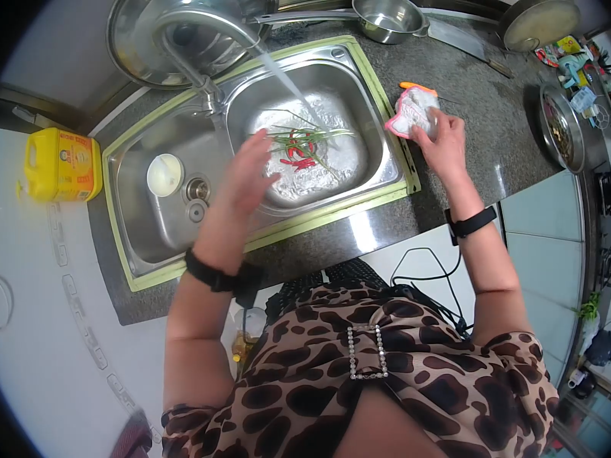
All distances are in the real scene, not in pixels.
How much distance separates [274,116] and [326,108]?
0.144m

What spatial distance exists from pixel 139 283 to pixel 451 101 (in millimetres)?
913

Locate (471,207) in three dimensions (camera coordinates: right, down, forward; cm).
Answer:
(24.9, -3.3, 28.8)

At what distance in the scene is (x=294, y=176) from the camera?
0.615 metres

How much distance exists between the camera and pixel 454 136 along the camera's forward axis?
0.313 m

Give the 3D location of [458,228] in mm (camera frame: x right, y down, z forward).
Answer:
(243, -2, 317)

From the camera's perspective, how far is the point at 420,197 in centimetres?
45.2

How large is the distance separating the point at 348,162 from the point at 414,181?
20.2cm

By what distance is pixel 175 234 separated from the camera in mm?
658

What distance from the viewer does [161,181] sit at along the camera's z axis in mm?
626

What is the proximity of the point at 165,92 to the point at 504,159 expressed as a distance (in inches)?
35.79

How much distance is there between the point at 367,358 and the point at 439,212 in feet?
1.287

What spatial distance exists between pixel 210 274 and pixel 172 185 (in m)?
0.499

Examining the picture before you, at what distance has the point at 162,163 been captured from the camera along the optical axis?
61.7 cm

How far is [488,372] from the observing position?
0.124 m

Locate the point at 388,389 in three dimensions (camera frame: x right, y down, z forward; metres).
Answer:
(0.065, 0.131, 0.149)

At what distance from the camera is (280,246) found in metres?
0.478

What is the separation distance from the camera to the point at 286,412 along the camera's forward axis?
147 mm
